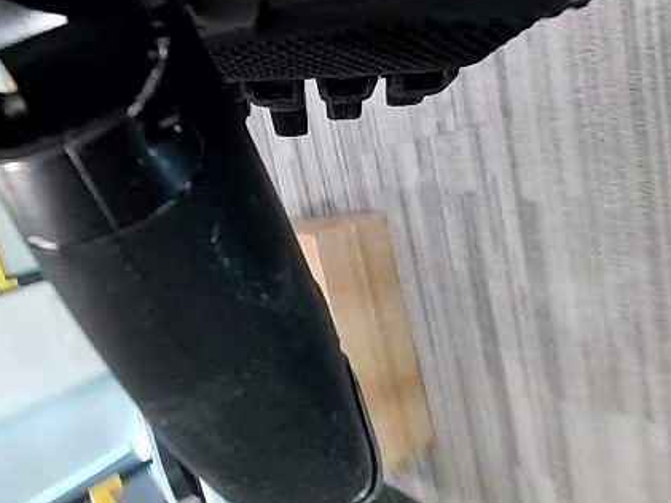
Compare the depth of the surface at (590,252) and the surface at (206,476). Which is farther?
the surface at (590,252)
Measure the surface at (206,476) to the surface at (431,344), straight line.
36.4in
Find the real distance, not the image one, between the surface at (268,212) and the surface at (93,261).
1.0in
